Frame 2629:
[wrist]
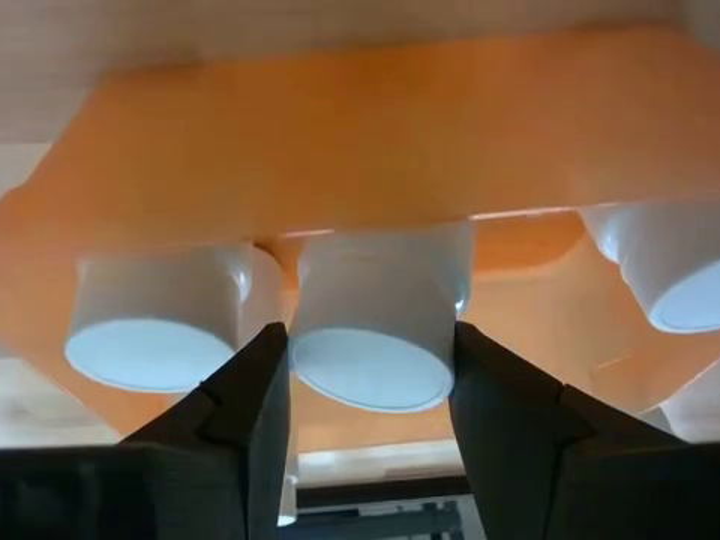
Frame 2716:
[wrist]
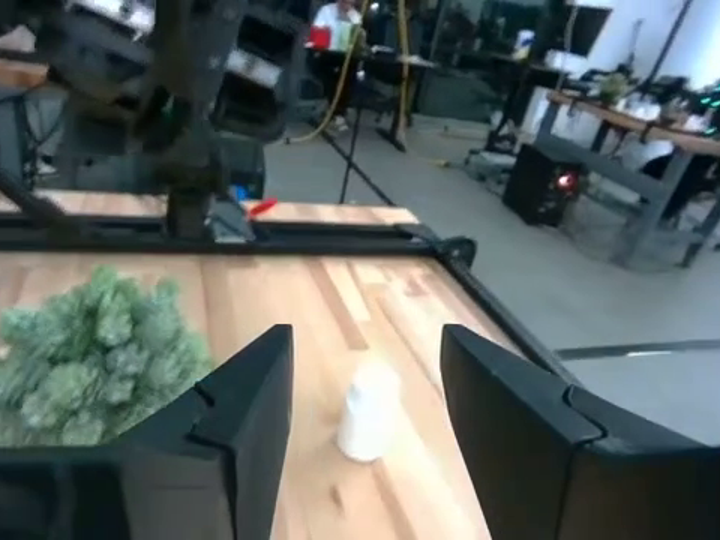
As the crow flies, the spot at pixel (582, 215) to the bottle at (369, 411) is 386.6 cm.
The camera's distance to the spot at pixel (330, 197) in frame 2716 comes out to 328.2 cm.
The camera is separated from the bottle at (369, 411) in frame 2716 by 37.8 cm.
